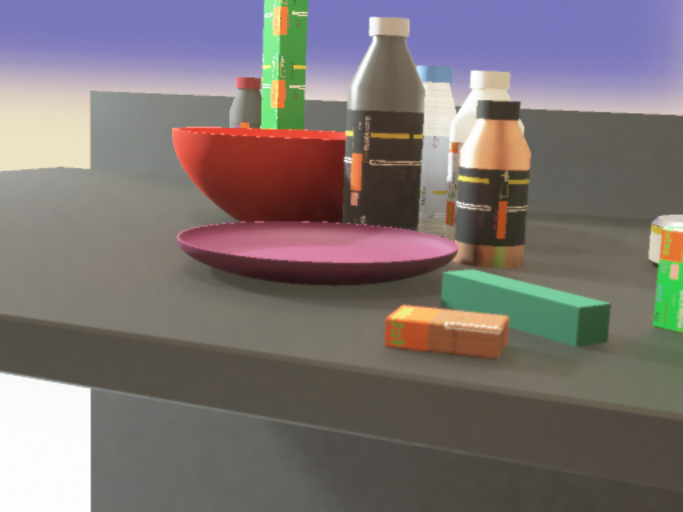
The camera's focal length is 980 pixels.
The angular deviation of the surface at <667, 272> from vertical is 0 deg.
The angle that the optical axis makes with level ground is 9 deg.
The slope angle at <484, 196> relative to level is 90 deg.
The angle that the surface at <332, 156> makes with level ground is 76 deg.
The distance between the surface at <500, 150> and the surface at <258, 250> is 178 mm.
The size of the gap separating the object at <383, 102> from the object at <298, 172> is 13 mm.
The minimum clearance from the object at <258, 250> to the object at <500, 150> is 17 mm.
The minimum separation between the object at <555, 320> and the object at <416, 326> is 28 mm.
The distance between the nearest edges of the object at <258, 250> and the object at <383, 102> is 21 mm.
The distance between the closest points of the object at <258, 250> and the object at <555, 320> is 35 mm.
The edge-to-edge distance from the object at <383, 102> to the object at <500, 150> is 54 mm.
